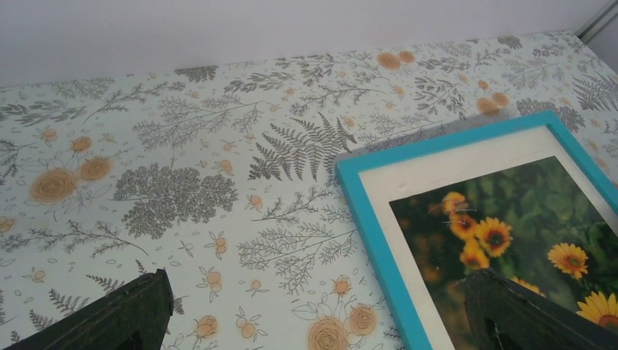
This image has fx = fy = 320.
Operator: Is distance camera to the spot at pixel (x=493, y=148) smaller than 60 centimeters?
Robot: Yes.
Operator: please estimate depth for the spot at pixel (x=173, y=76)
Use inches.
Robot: Roughly 17.0 inches.
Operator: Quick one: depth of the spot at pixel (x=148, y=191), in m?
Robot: Roughly 0.346 meters.
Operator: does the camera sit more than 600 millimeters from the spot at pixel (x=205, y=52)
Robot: No.
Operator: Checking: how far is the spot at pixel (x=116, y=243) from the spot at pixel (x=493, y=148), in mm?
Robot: Roughly 486 millimeters.
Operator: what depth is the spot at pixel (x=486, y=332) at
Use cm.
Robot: Roughly 8.3 centimeters.
